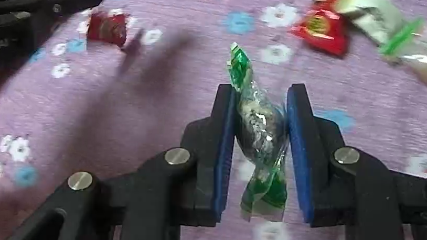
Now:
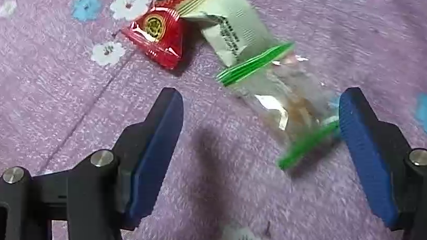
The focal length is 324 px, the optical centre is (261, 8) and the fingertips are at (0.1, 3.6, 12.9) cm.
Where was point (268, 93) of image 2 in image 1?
[419, 53]
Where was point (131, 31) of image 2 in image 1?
[299, 32]
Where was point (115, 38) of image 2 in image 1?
[277, 42]
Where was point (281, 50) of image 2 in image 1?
[415, 25]
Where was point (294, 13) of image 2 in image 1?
[410, 0]
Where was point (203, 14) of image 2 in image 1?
[356, 8]
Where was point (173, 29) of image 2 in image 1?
[334, 23]
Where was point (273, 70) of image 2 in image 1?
[416, 38]
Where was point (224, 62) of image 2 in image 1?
[378, 40]
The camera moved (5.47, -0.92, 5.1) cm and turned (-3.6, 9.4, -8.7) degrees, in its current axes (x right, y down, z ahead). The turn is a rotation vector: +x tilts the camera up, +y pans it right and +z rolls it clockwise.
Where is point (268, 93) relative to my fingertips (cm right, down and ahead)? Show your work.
Same point in image 1: (419, 53)
Lens distortion: too large to triangulate
Depth ≈ 13.0 cm
Right of the camera = (x - centre x) × depth / focal length = (268 - 261) × 13.0 / 324 = 0.3 cm
Down from the camera = (y - centre y) × depth / focal length = (93 - 8) × 13.0 / 324 = 3.4 cm
Offset = (right, down, depth) - fingertips = (0.3, 3.4, 13.0) - (0.1, 3.6, 12.9) = (0.2, -0.2, 0.1) cm
Between the fingers? yes
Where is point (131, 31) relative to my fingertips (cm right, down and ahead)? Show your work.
Same point in image 1: (299, 32)
Lens distortion: too large to triangulate
Depth ≈ 15.7 cm
Right of the camera ≈ -6.7 cm
Down from the camera ≈ 1.2 cm
Offset = (right, down, depth) - fingertips = (-6.7, 1.2, 15.7) - (0.1, 3.6, 12.9) = (-6.8, -2.4, 2.8) cm
Between the fingers? no
